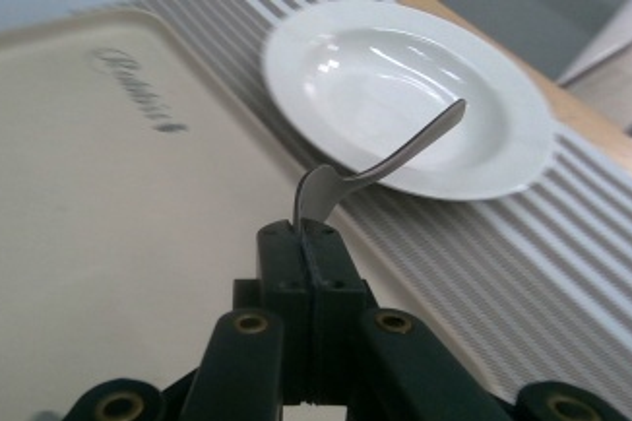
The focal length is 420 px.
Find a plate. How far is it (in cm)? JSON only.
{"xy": [371, 63], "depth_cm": 33.2}
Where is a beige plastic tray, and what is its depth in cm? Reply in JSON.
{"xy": [70, 179], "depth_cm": 24.4}
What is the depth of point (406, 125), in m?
0.31
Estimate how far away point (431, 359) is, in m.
0.06
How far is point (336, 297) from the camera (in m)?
0.08
